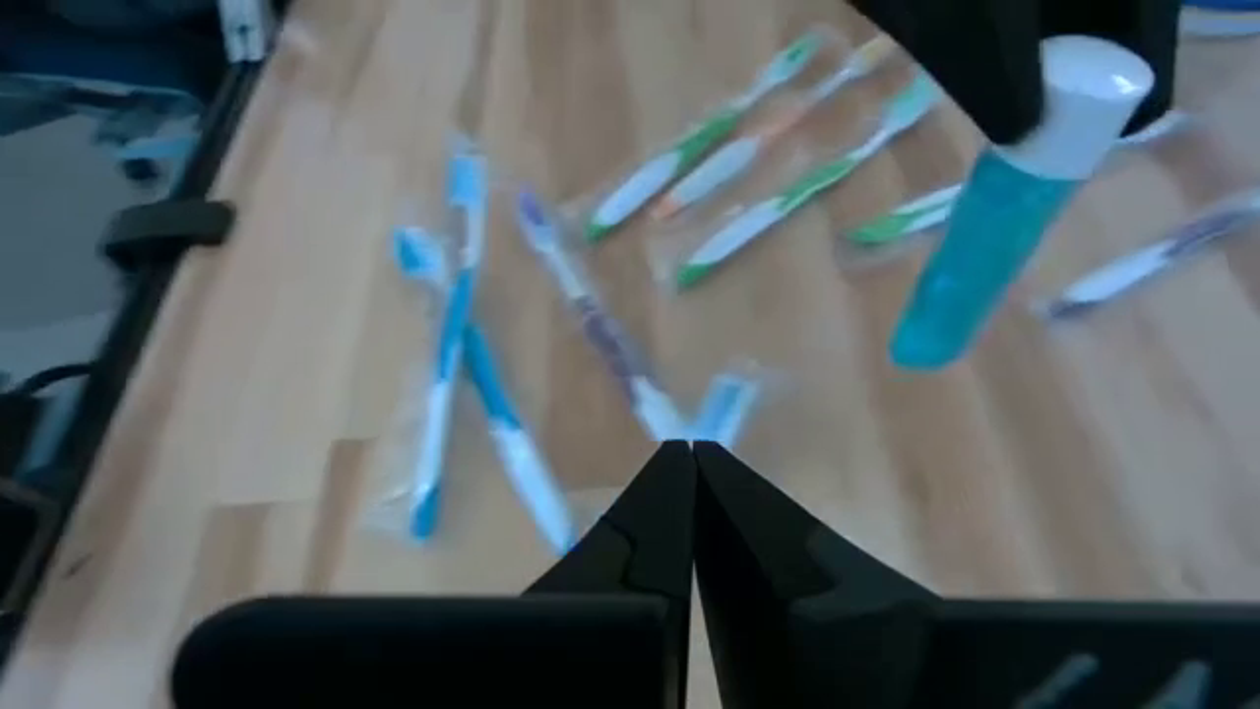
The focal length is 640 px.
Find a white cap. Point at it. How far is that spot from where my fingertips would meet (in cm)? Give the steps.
Where the fingertips would meet: pixel (692, 466), depth ≈ 10.9 cm
White cap: pixel (1095, 77), depth ≈ 12.6 cm
Forward = object depth - fingertip depth = 12.6 - 10.9 = 1.7 cm
Right of the fingertips ≈ 8.2 cm
Down from the fingertips ≈ -7.4 cm
Distance = √(forward² + right² + down²) = √(1.7² + 8.2² + (-7.4)²) = 11.2 cm
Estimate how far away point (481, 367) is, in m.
0.268
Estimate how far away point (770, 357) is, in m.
0.275
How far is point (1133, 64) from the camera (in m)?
0.128
